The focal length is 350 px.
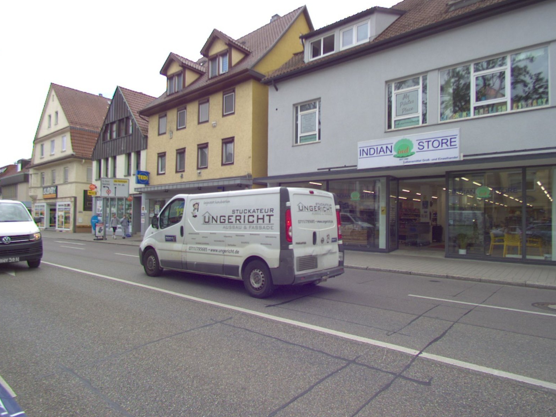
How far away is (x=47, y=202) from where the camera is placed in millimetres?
37442

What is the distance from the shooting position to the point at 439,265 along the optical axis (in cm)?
1053

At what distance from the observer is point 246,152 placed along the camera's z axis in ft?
60.9

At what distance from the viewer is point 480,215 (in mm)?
18141

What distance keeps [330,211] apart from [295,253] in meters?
0.91

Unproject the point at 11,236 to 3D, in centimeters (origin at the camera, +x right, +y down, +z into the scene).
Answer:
(-732, 74, 944)

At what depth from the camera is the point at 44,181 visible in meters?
38.0

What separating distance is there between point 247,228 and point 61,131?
3618 cm

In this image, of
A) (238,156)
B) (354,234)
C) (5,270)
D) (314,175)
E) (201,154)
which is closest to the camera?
(354,234)

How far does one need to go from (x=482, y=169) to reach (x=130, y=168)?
945 inches

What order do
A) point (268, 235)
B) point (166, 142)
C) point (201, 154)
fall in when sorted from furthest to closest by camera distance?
1. point (166, 142)
2. point (201, 154)
3. point (268, 235)

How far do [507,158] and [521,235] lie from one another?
9.34ft

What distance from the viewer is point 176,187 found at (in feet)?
68.7

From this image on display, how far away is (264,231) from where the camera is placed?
19.9 ft

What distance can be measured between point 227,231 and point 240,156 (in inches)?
497

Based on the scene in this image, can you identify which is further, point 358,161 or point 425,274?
point 358,161

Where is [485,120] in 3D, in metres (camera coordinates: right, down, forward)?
(6.75, -2.77, 11.65)

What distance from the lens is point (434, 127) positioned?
1262 cm

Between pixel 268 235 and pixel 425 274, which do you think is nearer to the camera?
pixel 268 235

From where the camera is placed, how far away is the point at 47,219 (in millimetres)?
37770

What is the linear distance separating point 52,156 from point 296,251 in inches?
1571

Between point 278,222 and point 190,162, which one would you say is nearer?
point 278,222

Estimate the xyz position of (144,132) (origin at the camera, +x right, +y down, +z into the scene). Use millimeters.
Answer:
(-9869, -5408, 25631)
